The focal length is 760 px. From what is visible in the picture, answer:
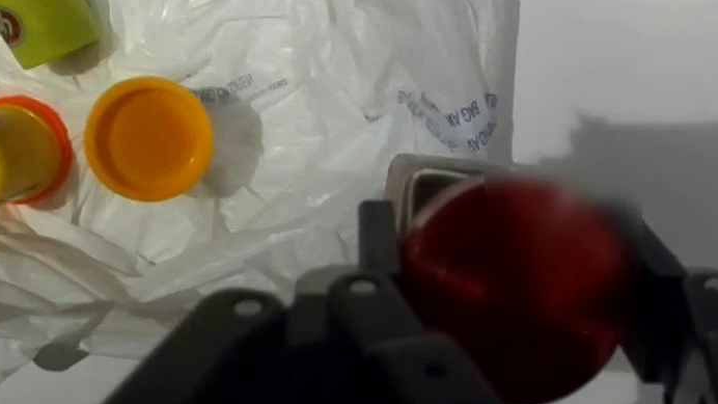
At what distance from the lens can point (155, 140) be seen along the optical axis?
307 millimetres

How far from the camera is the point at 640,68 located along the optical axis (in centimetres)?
34.9

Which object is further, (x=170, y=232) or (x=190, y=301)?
(x=170, y=232)

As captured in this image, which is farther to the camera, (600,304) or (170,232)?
(170,232)

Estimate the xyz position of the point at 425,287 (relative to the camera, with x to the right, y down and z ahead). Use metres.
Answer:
(0.012, 0.015, 0.142)

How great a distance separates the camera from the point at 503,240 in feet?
0.470

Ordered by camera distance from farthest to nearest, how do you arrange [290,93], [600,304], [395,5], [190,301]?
[290,93] → [190,301] → [395,5] → [600,304]

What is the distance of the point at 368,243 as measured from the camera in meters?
0.145

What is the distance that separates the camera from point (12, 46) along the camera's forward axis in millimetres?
319

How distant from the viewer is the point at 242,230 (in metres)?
0.354

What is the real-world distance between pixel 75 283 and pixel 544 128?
22.3 cm

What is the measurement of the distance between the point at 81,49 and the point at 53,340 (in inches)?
5.19

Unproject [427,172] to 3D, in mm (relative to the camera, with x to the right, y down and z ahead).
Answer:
(16, -7, 179)

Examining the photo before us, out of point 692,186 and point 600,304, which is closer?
point 600,304

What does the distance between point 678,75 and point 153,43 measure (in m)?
0.243

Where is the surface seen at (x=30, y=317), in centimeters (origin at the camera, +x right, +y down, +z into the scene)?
(-12.8, 4.5, 30.2)

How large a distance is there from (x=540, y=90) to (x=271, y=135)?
0.419ft

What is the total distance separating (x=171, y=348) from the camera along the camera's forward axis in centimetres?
11.0

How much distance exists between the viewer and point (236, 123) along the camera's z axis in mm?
355

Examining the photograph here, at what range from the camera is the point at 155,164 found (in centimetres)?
30.8

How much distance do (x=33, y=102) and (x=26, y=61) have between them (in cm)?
3.8

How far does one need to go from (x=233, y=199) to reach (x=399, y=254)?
0.232 meters

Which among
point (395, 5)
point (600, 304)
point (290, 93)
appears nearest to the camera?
point (600, 304)
